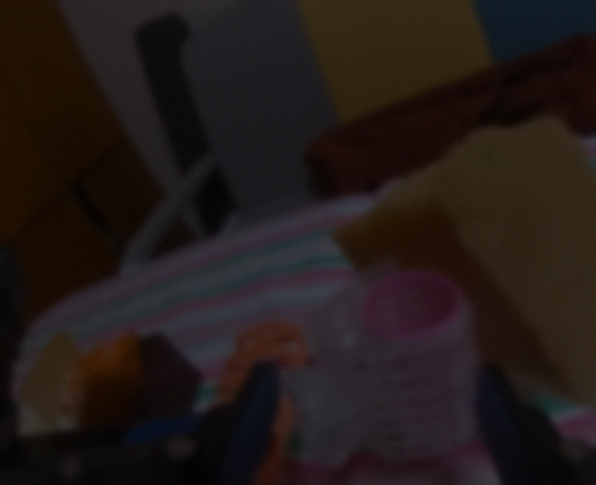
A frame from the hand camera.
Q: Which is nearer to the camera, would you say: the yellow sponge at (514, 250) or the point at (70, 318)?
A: The yellow sponge at (514, 250).
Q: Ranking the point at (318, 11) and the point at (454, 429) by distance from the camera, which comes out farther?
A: The point at (318, 11).
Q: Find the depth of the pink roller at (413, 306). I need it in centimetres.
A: 10.4 cm.
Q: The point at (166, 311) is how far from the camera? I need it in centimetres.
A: 44.9 cm.
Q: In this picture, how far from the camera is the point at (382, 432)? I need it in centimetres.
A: 10.5 cm.
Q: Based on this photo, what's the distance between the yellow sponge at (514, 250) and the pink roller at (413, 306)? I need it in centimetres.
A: 3.2 cm.
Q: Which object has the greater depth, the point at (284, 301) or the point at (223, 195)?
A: The point at (223, 195).
